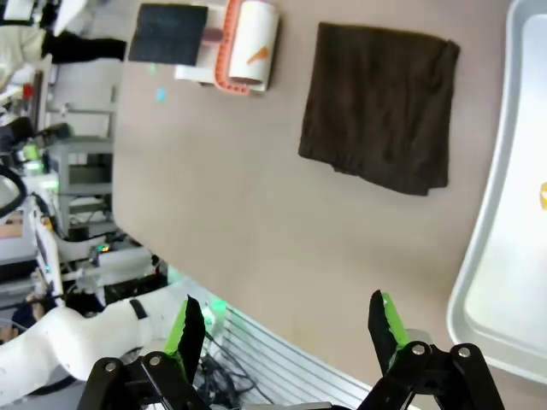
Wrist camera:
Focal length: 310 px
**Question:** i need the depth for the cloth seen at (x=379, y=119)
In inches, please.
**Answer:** 11.3 inches.

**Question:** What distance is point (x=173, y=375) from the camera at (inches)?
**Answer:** 3.3 inches.

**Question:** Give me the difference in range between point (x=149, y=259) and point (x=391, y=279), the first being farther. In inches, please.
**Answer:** 71.3 inches.

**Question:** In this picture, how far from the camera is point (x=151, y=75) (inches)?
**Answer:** 22.2 inches.

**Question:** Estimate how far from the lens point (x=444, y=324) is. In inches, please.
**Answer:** 10.9 inches.

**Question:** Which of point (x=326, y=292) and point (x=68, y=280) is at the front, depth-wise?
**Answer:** Point (x=326, y=292).

